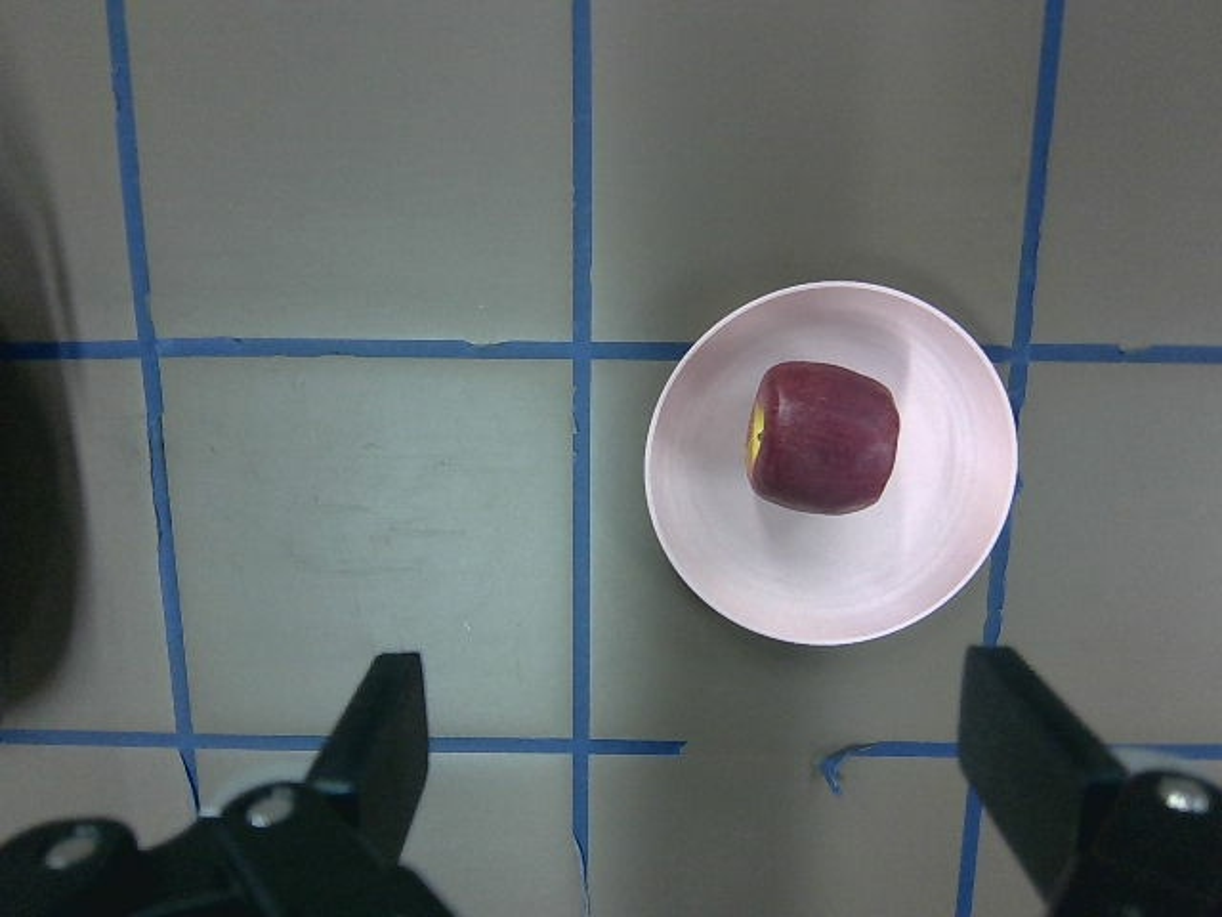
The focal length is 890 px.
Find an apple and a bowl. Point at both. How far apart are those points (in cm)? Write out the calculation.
Apple: pixel (825, 421), depth ≈ 42.1 cm
Bowl: pixel (799, 577), depth ≈ 51.0 cm
Gap in the image plane ≈ 8.6 cm
Depth gap = 51.0 - 42.1 = 8.9 cm
Straight-line distance = sqrt(gap in the image plane^2 + depth gap^2) = sqrt(8.6^2 + 8.9^2) = 12.4 cm
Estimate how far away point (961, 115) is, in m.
0.467
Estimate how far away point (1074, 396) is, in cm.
49.5
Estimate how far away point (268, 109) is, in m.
0.469
